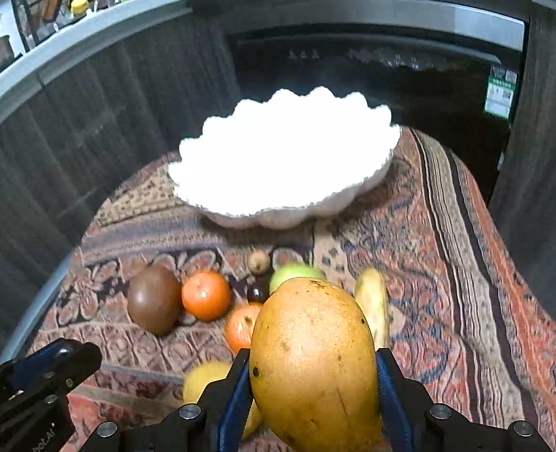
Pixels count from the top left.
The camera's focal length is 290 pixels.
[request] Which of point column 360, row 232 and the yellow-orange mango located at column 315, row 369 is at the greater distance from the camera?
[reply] Point column 360, row 232
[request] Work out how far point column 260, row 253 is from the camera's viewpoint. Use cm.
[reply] Approximately 28.4 cm
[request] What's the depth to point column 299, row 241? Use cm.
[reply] Approximately 30.5 cm
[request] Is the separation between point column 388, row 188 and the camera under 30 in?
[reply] Yes
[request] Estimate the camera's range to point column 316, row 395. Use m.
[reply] Approximately 0.081 m
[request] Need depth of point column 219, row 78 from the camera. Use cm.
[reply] Approximately 67.4 cm
